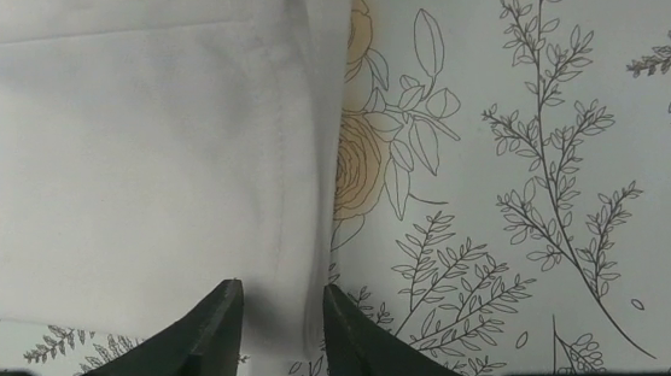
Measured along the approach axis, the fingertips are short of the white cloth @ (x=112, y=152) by 4.3 centimeters.
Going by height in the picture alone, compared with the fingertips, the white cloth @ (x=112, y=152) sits higher.
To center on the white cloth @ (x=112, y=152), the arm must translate left.
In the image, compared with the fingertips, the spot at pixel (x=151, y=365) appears lower.
